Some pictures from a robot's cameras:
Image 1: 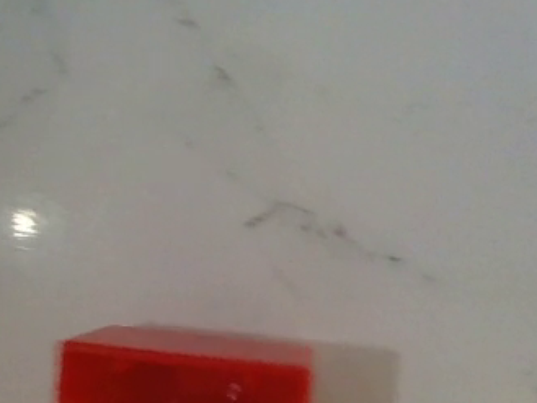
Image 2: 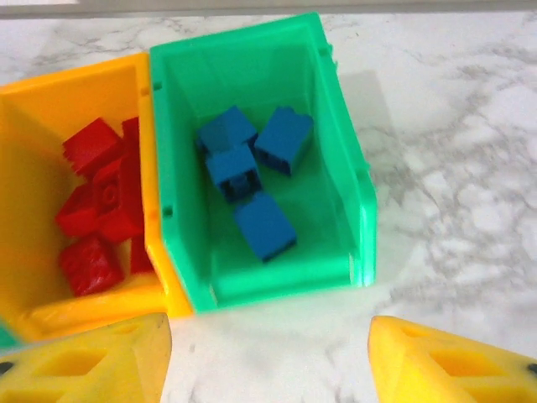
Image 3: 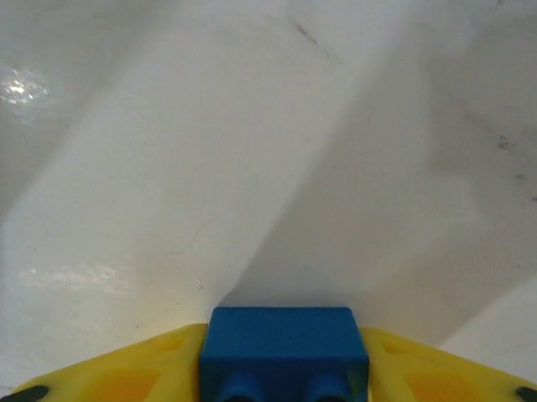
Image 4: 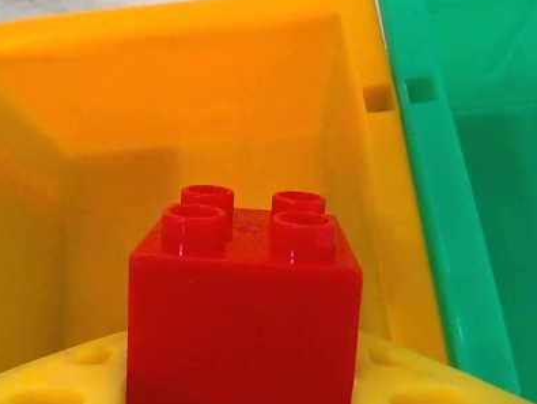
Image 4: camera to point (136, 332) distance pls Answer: Point (136, 332) sits 67 millimetres from the camera.
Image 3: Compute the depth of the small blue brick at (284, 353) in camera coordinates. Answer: Looking through the camera, the small blue brick at (284, 353) is about 77 millimetres away.
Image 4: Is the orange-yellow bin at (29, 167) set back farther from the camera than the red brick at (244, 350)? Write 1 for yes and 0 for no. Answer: 1
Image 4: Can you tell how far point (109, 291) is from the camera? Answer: The picture puts point (109, 291) at a depth of 192 millimetres.
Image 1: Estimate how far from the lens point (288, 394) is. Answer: Point (288, 394) has a depth from the camera of 84 millimetres.
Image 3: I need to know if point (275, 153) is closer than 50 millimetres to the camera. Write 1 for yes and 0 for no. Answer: 0
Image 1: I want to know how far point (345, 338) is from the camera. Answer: The camera is separated from point (345, 338) by 97 millimetres.
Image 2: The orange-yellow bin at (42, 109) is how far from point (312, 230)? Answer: A string stretched from point (312, 230) to the orange-yellow bin at (42, 109) would measure 228 millimetres.
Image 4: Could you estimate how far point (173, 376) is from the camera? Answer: The camera depth at point (173, 376) is 69 millimetres.
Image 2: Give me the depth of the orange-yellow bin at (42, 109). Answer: Seen from the camera, the orange-yellow bin at (42, 109) lies at a depth of 251 millimetres.
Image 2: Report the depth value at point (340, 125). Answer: The distance from the camera to point (340, 125) is 197 millimetres.
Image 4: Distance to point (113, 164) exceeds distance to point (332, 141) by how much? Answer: From the camera, point (113, 164) is more distant than point (332, 141) by 30 millimetres.
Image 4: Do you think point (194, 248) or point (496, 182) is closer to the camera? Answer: Looking at point (194, 248) and point (496, 182), what sits nearer the lens is point (194, 248).
